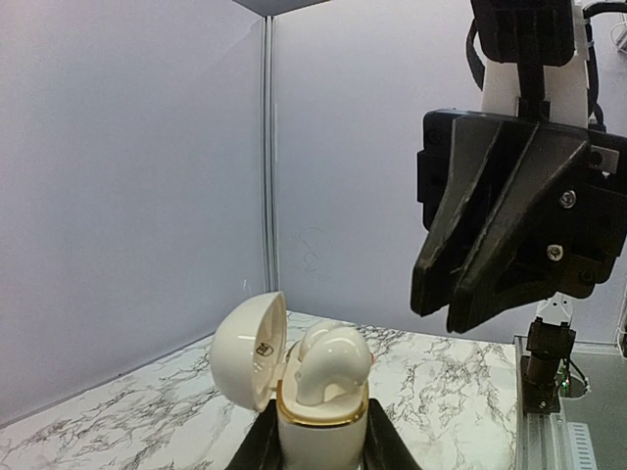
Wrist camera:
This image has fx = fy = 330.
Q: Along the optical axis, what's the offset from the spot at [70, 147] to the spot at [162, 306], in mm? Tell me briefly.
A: Looks like 214 millimetres.
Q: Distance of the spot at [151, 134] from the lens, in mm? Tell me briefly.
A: Maybe 641 millimetres.
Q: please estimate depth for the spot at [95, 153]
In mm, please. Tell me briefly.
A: The camera is 532 millimetres from the spot at [95, 153].
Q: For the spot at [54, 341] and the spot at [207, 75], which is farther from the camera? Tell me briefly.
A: I'd go with the spot at [207, 75].
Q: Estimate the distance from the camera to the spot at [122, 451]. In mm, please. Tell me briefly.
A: Depth: 357 millimetres.
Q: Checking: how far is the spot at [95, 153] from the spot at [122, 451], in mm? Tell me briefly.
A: Roughly 534 millimetres.
